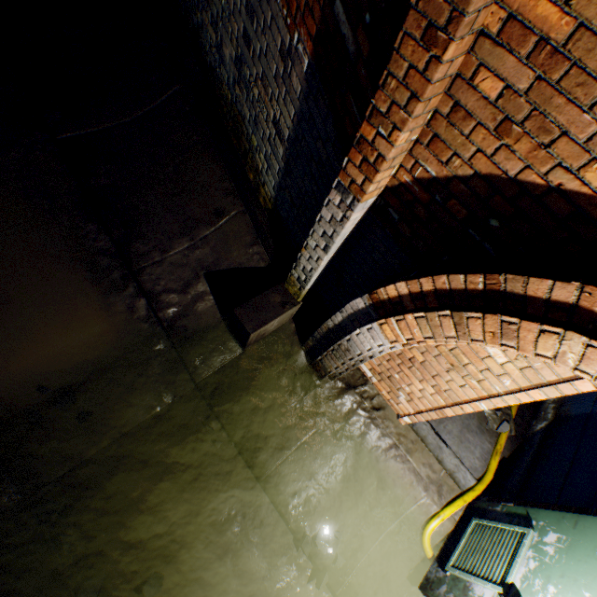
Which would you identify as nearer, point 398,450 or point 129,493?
point 129,493

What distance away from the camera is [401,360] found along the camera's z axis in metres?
3.08

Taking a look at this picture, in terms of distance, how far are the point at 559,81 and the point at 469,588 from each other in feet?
11.7

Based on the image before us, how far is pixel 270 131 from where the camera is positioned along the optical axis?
9.05ft

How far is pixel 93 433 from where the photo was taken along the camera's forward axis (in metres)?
2.95

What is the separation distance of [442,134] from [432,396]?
2.38 m

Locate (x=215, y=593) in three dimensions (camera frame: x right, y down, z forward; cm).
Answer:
(-76, 271, 274)

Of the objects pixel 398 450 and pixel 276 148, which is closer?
pixel 276 148

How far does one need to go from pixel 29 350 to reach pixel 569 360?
4.00 meters

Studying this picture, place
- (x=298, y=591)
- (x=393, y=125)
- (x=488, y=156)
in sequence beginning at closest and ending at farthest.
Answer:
(x=488, y=156)
(x=393, y=125)
(x=298, y=591)

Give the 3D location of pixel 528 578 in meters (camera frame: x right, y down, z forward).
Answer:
(1.74, 2.12, 2.26)

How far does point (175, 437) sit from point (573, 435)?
15.3ft

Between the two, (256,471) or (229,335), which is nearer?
(256,471)

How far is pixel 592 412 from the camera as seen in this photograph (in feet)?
12.2

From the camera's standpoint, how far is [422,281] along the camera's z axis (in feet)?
6.31

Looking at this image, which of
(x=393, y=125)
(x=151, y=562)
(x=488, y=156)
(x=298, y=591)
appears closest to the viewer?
(x=488, y=156)

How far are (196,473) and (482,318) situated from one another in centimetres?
307

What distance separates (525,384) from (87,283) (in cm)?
397

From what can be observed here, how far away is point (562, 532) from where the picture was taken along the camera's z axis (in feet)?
7.80

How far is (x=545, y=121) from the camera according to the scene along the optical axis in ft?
4.15

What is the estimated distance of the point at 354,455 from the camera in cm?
339

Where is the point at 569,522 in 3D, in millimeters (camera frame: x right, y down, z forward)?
(2184, 1808, 2406)

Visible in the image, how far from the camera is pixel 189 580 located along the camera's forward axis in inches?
107
